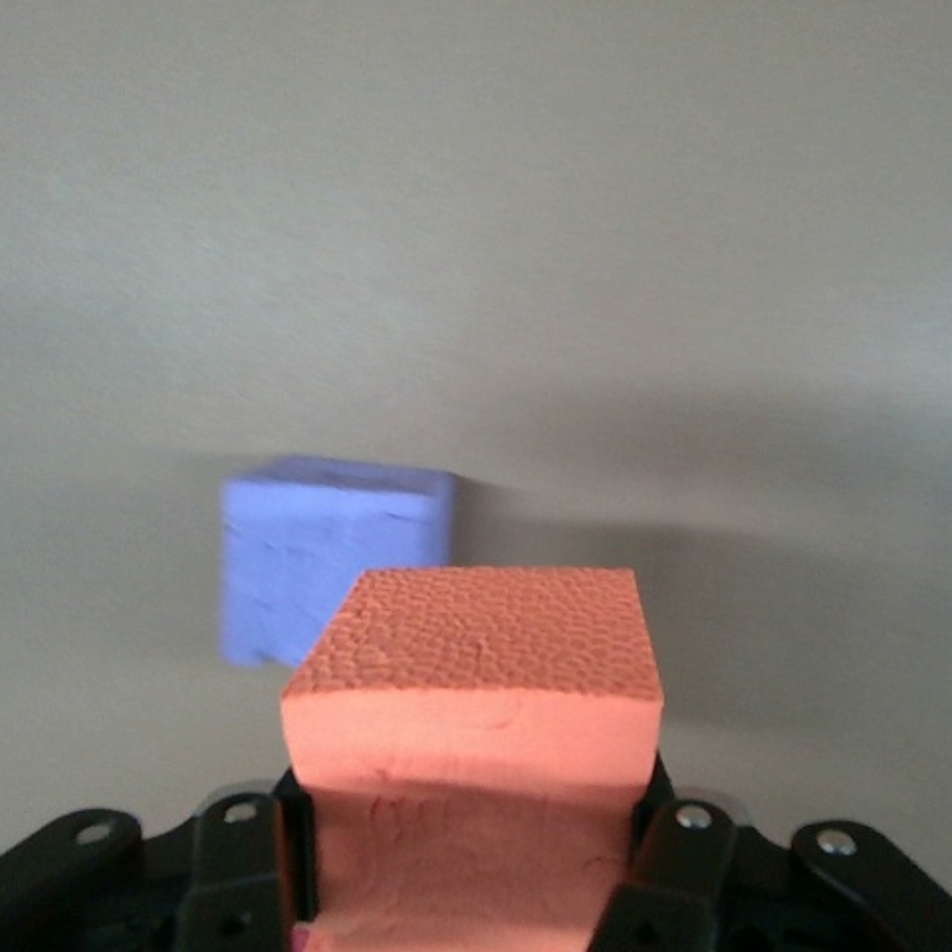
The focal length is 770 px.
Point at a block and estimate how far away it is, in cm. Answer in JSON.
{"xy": [475, 709], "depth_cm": 11.6}
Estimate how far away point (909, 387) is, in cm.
27.8
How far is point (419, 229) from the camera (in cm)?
27.1
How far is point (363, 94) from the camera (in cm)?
26.4
